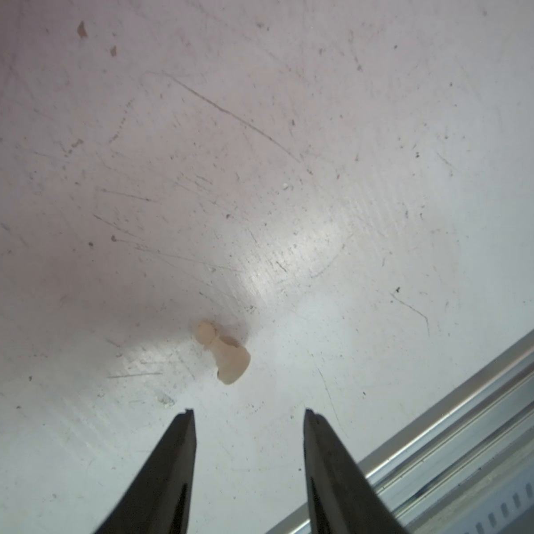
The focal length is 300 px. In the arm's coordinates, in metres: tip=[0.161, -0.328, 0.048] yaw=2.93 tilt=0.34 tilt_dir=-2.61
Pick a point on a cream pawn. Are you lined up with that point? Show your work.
Cream pawn: pixel (225, 354)
Spot straight below the gripper: (225, 364)
Error right in the picture ≈ 0.001 m
Error up in the picture ≈ 0.005 m
Picture right, in the arm's axes = (cos(yaw), sin(yaw)) = (cos(2.93), sin(2.93)) = (-0.978, 0.210)
Picture up, in the arm's axes = (-sin(yaw), cos(yaw)) = (-0.210, -0.978)
Move = error right × picture right + error up × picture up = 0.001 × (-0.978, 0.210) + 0.005 × (-0.210, -0.978) = (-0.002, -0.005) m
New position = tip + move = (0.161, -0.328) + (-0.002, -0.005) = (0.159, -0.333) m
Length of the move = √((-0.002)² + (-0.005)²) = 0.005 m
Lined up (within 0.02 m)? 0.005 < 0.02, so yes
